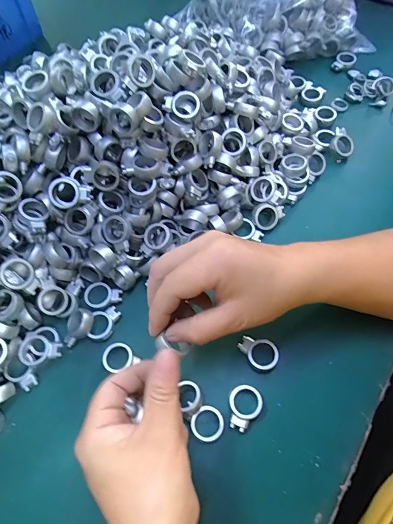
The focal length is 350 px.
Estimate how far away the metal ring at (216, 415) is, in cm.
27.4
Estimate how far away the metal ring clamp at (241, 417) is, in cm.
28.0
